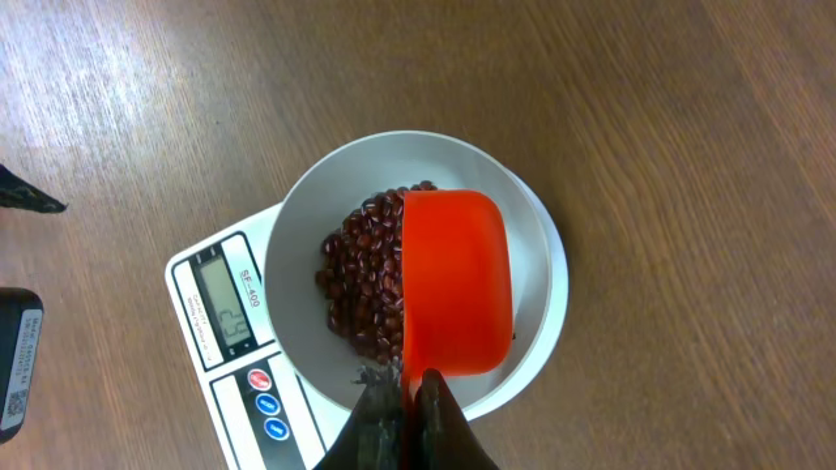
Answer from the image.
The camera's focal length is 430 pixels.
To grasp the orange scoop, the gripper must open about 30 mm.
Tip to tip, the orange scoop measures about 53 mm.
Between the white bowl and the orange scoop, the one closer to the camera is the orange scoop.
